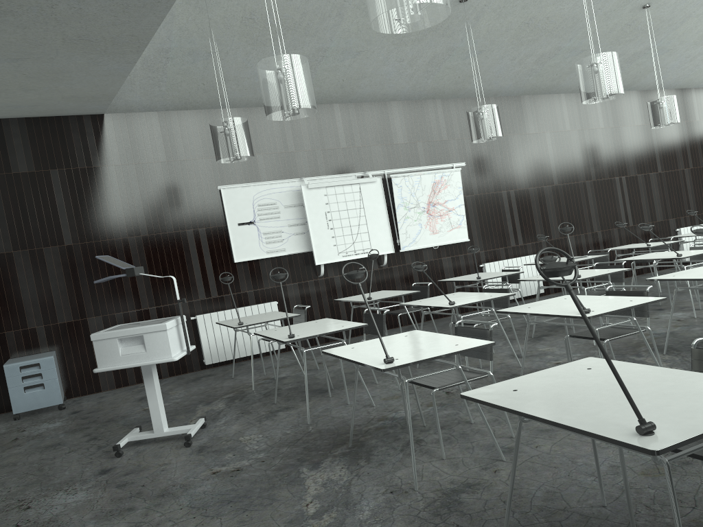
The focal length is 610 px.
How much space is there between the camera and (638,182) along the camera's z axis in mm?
10802

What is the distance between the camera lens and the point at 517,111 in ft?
32.2

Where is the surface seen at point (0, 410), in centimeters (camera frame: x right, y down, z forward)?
(-388, 162, 672)

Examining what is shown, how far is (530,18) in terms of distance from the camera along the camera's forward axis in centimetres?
777

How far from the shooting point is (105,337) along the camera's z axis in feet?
14.4

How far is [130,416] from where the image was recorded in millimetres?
5728

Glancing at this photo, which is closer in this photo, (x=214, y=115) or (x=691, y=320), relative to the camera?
(x=691, y=320)

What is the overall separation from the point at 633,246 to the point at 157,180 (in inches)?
266

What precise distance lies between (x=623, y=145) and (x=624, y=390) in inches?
398

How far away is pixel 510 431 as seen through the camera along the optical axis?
367 centimetres

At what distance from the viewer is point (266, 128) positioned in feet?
26.5

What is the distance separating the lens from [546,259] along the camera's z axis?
4160mm

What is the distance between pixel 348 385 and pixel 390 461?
6.82ft

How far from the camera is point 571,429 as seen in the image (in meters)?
1.85

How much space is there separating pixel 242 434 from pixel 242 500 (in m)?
1.25

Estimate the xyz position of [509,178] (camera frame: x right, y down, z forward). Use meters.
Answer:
(2.51, -1.35, 9.66)

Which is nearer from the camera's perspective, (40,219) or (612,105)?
(40,219)

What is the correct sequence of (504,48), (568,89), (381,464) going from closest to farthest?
(381,464), (504,48), (568,89)

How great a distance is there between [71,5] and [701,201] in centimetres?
1174

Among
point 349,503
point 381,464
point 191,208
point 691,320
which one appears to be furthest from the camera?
point 191,208

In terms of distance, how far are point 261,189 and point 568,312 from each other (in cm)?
496

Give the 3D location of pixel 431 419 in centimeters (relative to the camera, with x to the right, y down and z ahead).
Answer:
(56, 109, 427)
